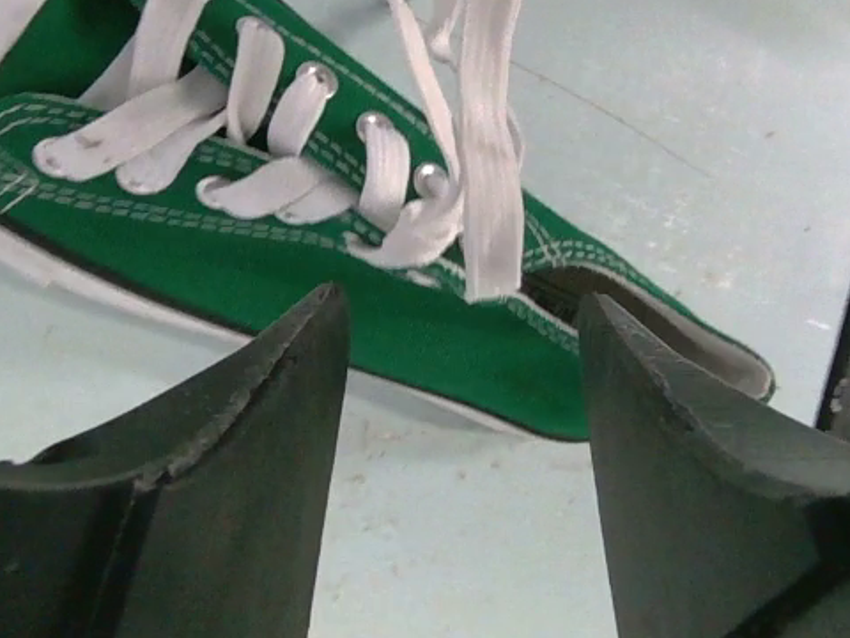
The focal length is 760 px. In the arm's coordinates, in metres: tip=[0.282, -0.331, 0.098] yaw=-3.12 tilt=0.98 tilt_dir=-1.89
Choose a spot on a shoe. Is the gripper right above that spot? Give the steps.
Shoe: pixel (43, 52)
Where the gripper would land: (389, 293)
Gap right in the image: about -0.074 m
Gap up in the image: about 0.053 m
Image right, in the arm's axes = (cos(yaw), sin(yaw)) = (cos(-3.12), sin(-3.12)) = (-1.000, -0.022)
Image up, in the arm's axes = (-sin(yaw), cos(yaw)) = (0.022, -1.000)
Move = gap right * image right + gap up * image up = -0.074 * (-1.000, -0.022) + 0.053 * (0.022, -1.000) = (0.075, -0.051) m
Target = tip + move = (0.282, -0.331) + (0.075, -0.051) = (0.357, -0.382) m
Length of the move = sqrt(0.075^2 + (-0.051)^2) = 0.091 m
Lined up (within 0.02 m)? 0.091 >= 0.02, so no
